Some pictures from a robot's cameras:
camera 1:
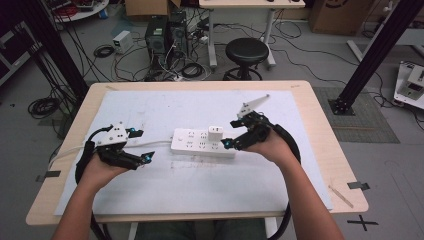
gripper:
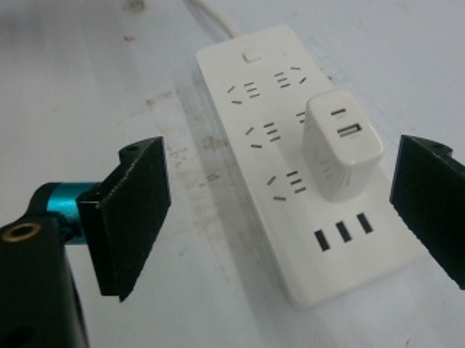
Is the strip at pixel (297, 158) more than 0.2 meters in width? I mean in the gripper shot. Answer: no
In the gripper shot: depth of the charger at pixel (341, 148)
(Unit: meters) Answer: 0.165 meters
